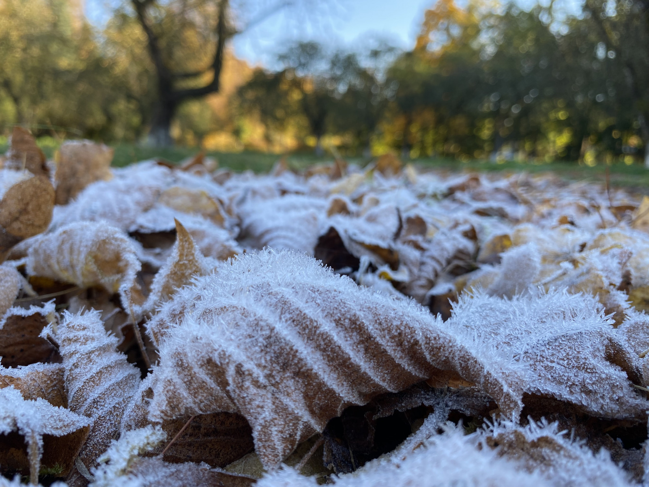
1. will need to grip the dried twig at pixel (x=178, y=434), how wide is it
1 mm
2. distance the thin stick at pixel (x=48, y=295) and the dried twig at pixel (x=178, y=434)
75 mm
